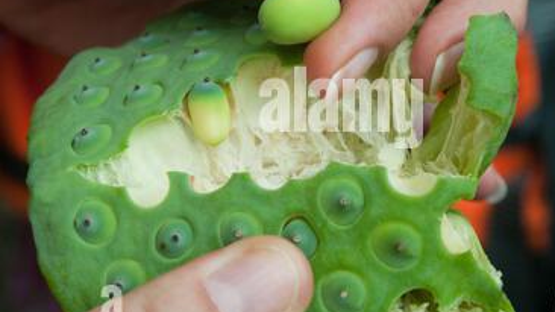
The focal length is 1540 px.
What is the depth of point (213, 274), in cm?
31.4
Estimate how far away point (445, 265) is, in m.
0.32
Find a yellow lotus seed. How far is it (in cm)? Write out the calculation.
Location: (210, 112)
Edges: (202, 82), (216, 144)
Size in pixels = √((216 - 202)² + (144 - 82)²) = 64 px
Physical size ≈ 1.4 cm
Distance = focal length · physical size / size in pixels = 1540 · 1.4 / 64 = 33.7 cm
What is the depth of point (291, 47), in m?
0.35
